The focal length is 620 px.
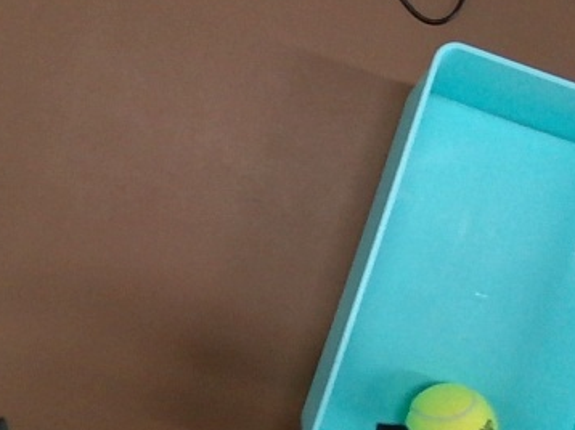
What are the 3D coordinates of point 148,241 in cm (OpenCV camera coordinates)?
(-11.7, 2.2, 51.3)

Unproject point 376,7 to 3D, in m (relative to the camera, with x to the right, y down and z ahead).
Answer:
(0.074, -0.176, 0.530)

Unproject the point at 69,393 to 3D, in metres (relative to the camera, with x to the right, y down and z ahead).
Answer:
(-0.182, 0.150, 0.507)

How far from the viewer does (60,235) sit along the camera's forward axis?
50.7cm

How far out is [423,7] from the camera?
53.4 cm

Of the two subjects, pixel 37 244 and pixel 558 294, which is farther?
pixel 558 294

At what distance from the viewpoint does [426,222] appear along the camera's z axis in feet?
1.75

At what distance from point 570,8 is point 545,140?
0.12 m

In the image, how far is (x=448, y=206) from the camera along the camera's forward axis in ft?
1.75

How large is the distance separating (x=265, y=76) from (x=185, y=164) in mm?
100

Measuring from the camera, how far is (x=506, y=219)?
0.54 m

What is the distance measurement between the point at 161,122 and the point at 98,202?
85mm

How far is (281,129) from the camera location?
20.58 inches

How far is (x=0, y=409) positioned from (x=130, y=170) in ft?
0.75

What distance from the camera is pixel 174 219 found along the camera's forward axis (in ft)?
1.69

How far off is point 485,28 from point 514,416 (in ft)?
1.08

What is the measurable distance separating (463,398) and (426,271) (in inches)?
4.12

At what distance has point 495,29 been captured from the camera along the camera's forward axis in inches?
21.19

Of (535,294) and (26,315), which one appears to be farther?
(535,294)

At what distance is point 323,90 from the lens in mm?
526
